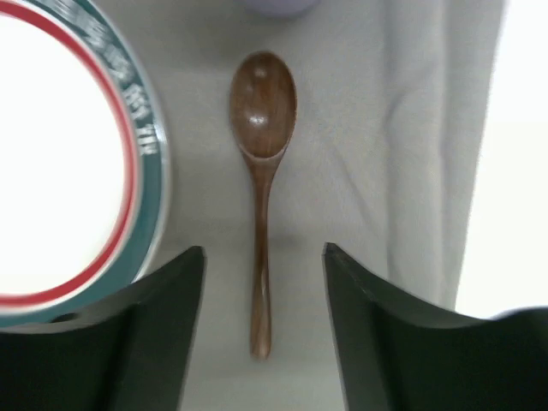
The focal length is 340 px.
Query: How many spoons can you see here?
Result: There is one spoon.
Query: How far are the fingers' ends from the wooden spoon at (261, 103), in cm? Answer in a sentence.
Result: The wooden spoon at (261, 103) is located 7.3 centimeters from the end effector's fingertips.
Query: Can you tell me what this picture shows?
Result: A dark brown wooden spoon lies on a grey cloth beside a white plate with a green and red rim, with two black gripper fingers in the foreground.
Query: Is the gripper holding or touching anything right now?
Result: No, it appears to be empty.
